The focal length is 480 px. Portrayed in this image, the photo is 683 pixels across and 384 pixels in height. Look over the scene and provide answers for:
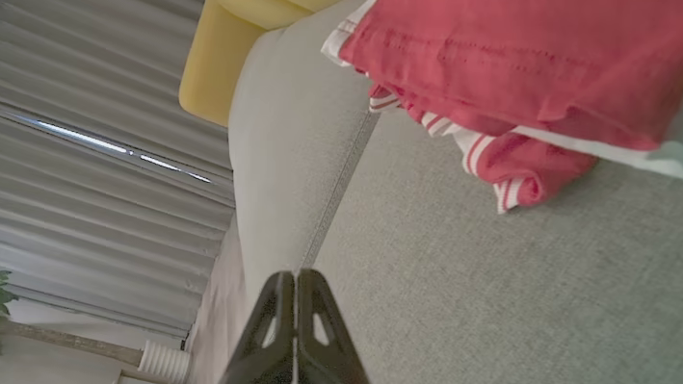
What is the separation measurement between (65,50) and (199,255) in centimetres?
177.9

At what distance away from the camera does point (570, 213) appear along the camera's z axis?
178 millimetres

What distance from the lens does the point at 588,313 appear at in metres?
0.157

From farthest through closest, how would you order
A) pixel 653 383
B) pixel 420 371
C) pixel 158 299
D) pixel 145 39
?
pixel 158 299 → pixel 145 39 → pixel 420 371 → pixel 653 383

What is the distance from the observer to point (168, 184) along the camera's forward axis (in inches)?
142.28

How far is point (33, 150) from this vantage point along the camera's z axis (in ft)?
10.945

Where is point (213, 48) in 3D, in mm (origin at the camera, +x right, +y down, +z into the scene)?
(-701, -778, 2633)

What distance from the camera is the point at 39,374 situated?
2881mm

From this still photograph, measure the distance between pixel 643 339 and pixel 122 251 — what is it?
13.164 ft

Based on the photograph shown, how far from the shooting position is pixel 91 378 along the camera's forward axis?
9.965 ft

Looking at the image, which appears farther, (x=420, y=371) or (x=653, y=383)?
(x=420, y=371)

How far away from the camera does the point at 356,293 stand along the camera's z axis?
30.0 cm

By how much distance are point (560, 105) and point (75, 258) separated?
4137 mm

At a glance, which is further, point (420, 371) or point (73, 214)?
point (73, 214)

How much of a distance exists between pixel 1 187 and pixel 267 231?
3591 mm

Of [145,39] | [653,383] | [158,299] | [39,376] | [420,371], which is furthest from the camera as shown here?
[158,299]

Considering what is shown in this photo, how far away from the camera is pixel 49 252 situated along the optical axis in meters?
3.539

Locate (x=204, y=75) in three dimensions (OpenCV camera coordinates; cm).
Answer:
(-76.7, -64.9, 268.0)

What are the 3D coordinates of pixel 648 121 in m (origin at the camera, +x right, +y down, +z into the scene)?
(0.075, -0.017, 0.127)

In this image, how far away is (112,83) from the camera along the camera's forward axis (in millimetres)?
3340

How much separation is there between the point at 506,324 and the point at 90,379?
3.585m

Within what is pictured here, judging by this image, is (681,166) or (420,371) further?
(420,371)

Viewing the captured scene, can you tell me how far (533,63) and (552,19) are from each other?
0.013 m
